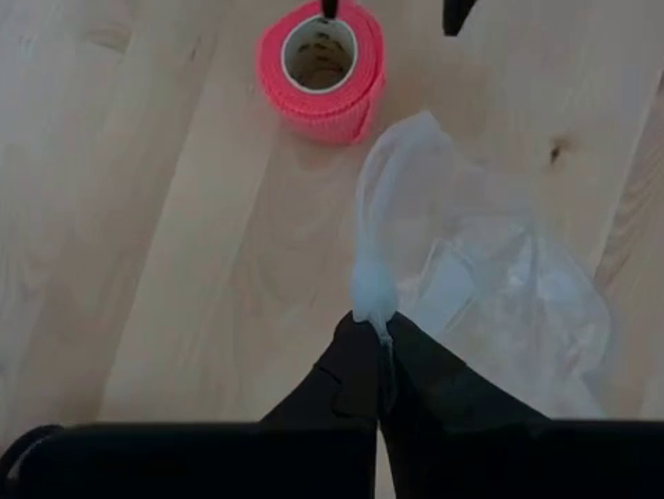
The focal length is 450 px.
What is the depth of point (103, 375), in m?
0.23
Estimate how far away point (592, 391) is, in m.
0.23
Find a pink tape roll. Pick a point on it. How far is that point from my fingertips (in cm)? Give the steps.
Where the fingertips would meet: at (375, 331), depth ≈ 11.0 cm
Pink tape roll: at (320, 56), depth ≈ 20.3 cm
Ahead = object depth − fingertip depth = 20.3 − 11.0 = 9.3 cm
Right of the fingertips ≈ -1.6 cm
Down from the fingertips ≈ -10.8 cm
Distance = √(ahead² + right² + down²) = √(9.3² + (-1.6)² + (-10.8)²) = 14.3 cm
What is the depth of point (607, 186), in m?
0.23
